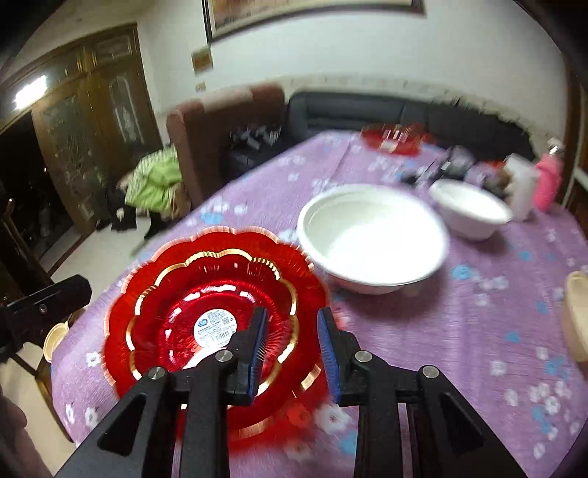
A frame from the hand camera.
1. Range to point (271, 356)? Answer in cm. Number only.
16.2
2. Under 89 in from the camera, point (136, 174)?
yes
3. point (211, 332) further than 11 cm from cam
yes
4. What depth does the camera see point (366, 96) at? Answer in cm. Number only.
117.6
